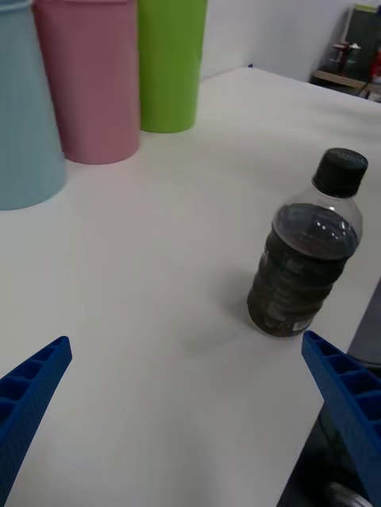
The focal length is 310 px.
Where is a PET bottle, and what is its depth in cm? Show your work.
Location: (309, 257)
Opposite edges: (273, 219), (345, 263)
Span in the image = √((345 - 273)² + (263 - 219)²) = 84 px
Actual span ≈ 6.5 cm
Distance from the camera = focal length × actual span / span in the image = 310 × 6.5 / 84 = 24.0 cm
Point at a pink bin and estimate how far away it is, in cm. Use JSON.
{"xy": [92, 79], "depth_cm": 42.9}
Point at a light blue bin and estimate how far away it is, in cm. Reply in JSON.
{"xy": [24, 111], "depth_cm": 36.2}
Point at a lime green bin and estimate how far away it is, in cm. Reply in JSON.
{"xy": [170, 63], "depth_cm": 53.5}
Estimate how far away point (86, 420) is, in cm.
25.1
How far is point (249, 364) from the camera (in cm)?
29.4
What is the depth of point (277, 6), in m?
0.978
